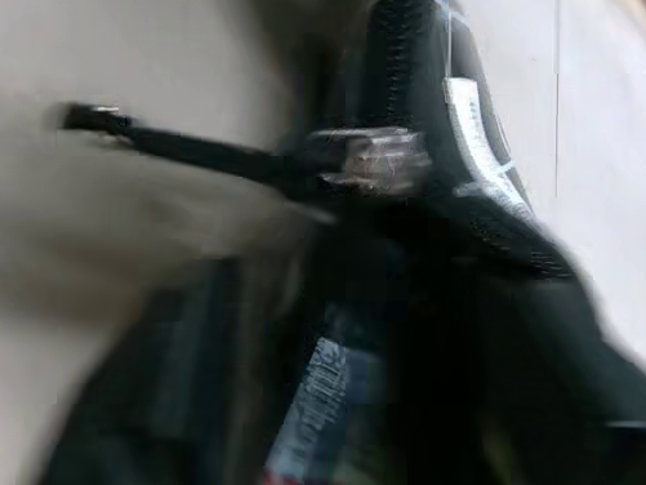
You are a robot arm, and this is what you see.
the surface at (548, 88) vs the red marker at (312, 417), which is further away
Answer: The surface at (548, 88) is deeper.
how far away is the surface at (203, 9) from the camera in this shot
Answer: Roughly 5.5 inches from the viewpoint.
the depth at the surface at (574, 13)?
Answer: Close to 13.6 inches.
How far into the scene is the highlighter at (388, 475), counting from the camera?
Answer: Depth: 3.8 inches.
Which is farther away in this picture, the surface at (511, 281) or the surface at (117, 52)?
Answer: The surface at (117, 52) is farther.
